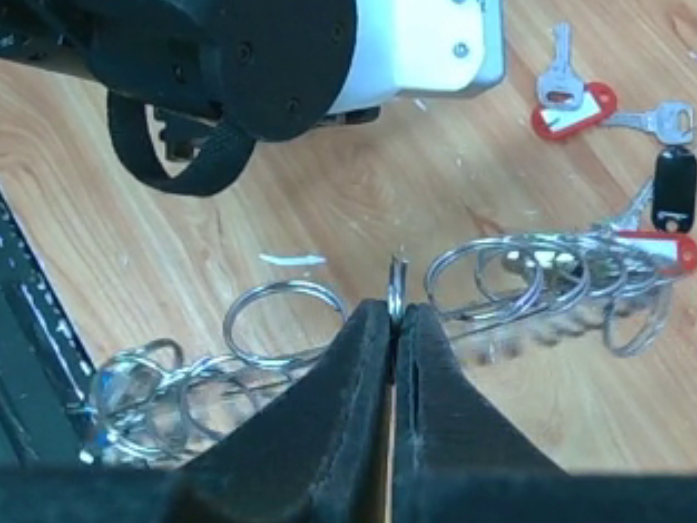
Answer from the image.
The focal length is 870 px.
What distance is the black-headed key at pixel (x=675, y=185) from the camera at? Around 43.1 centimeters.
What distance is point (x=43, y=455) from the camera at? Around 44.0 centimeters.
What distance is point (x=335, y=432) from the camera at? Around 9.1 centimeters.
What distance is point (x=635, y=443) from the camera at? Around 41.1 centimeters.
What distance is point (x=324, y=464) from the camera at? Around 8.2 centimeters.
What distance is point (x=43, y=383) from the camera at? Around 44.8 centimeters.
